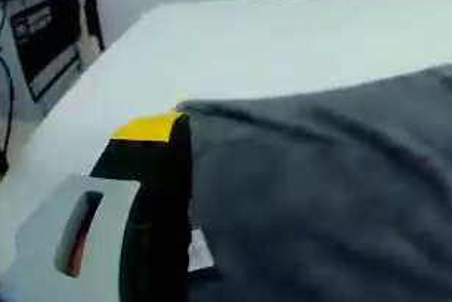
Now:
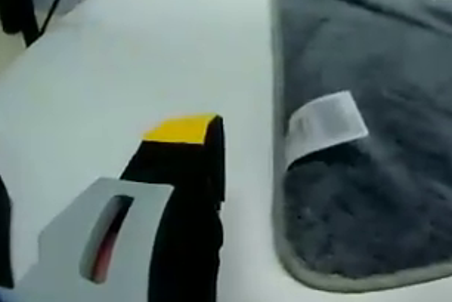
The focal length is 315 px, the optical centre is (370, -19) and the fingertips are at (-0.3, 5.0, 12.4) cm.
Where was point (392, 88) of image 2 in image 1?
[259, 215]
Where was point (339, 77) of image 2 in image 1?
[214, 208]
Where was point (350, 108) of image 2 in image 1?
[200, 244]
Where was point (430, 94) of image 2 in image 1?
[296, 216]
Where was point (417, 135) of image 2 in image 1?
[274, 257]
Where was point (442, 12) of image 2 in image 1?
[325, 113]
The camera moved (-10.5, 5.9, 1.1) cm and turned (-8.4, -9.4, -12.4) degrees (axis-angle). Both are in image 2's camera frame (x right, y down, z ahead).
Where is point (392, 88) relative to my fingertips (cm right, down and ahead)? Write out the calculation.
Match in image 1: (259, 215)
Lens distortion: too large to triangulate
Estimated depth ≈ 21.6 cm
Right of the camera ≈ 1.5 cm
Down from the camera ≈ 7.6 cm
Offset = (right, down, depth) - fingertips = (1.5, 7.6, 21.6) - (-0.3, 5.0, 12.4) = (1.8, 2.6, 9.2) cm
Is that point where the fingertips would close? no
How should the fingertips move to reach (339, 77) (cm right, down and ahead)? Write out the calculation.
Match in image 1: (214, 208)
Lens distortion: too large to triangulate
Estimated depth ≈ 21.8 cm
Right of the camera ≈ -2.3 cm
Down from the camera ≈ 6.9 cm
Offset = (right, down, depth) - fingertips = (-2.3, 6.9, 21.8) - (-0.3, 5.0, 12.4) = (-2.0, 1.9, 9.4) cm
Is that point where the fingertips would close? no
